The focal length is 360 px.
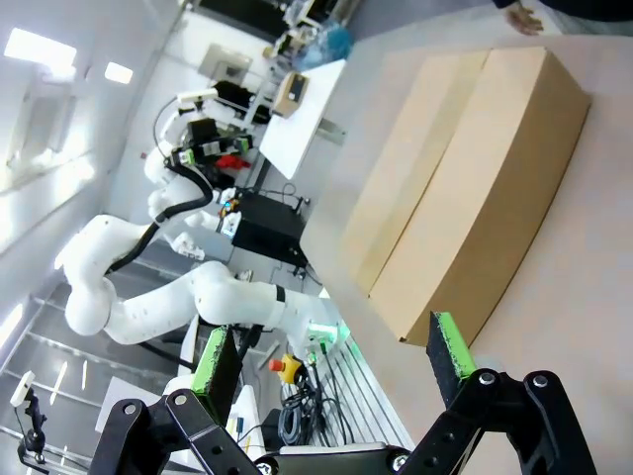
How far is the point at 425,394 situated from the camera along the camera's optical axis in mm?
447

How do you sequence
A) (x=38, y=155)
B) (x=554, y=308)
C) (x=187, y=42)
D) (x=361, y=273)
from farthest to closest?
1. (x=187, y=42)
2. (x=38, y=155)
3. (x=361, y=273)
4. (x=554, y=308)

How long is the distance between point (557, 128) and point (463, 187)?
12.9cm

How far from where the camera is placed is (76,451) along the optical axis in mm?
2170

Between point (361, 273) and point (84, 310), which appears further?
point (84, 310)

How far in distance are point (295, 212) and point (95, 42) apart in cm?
260.1

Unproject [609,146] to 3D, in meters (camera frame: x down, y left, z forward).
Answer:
(-0.106, -0.320, 0.294)

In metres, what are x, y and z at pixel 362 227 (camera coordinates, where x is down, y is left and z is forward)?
(-0.025, -0.067, 0.535)

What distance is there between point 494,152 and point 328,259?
54.7 cm

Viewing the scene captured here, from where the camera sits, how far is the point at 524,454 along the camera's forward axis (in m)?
0.087

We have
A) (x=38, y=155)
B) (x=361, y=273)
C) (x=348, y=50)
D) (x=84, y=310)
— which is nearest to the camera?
(x=361, y=273)

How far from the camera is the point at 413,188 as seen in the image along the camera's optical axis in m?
0.449

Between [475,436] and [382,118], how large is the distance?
2.720 ft

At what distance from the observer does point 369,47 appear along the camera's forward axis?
329.4cm

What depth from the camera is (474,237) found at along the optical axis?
341 millimetres

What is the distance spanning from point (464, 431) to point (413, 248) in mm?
343

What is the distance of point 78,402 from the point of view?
2.537m

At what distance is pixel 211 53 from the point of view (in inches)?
184.67

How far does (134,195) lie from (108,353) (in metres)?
2.705

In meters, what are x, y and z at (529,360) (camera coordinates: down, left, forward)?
(0.124, -0.225, 0.325)

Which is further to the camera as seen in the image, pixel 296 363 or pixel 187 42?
pixel 187 42

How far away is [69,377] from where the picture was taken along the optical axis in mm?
2674

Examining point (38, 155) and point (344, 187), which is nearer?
point (344, 187)
